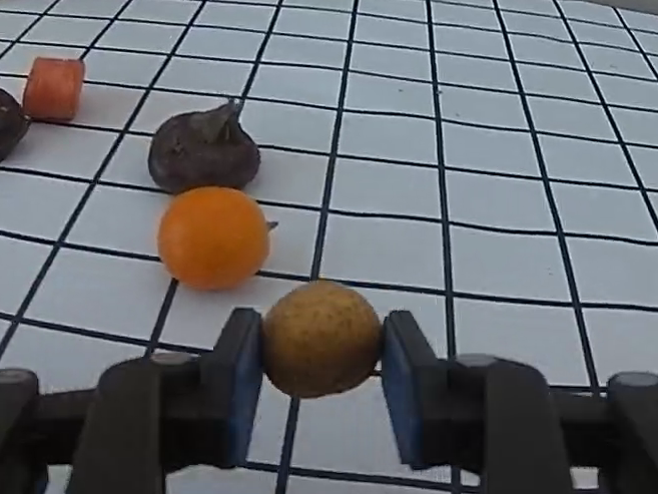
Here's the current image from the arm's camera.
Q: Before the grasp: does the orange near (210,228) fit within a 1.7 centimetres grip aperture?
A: No.
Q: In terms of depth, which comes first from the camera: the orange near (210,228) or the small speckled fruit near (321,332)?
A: The small speckled fruit.
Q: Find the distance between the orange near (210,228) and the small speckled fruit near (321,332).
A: 10.8 centimetres.
